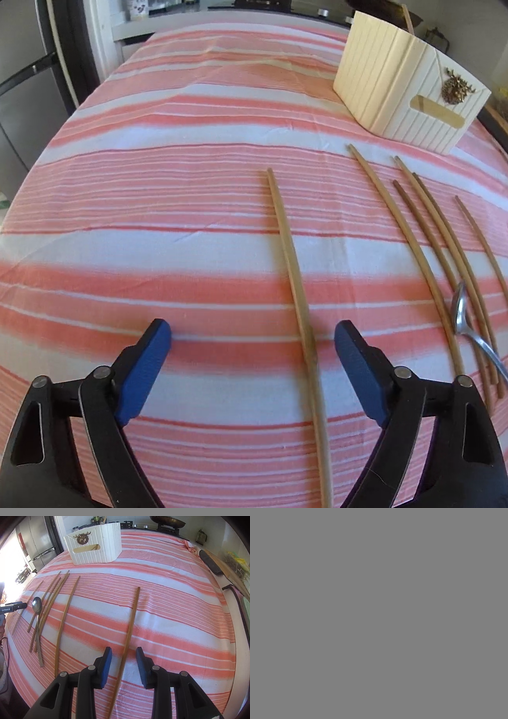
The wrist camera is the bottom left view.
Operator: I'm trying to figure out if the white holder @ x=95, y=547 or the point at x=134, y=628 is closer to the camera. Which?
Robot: The point at x=134, y=628.
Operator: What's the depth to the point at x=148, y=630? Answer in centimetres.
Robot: 13.6 centimetres.
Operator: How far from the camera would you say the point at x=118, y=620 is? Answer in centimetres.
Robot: 14.7 centimetres.
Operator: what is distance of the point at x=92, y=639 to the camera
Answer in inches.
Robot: 5.3 inches.
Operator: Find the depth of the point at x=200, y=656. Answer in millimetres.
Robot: 109 millimetres.
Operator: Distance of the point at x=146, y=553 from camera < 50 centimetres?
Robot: Yes.
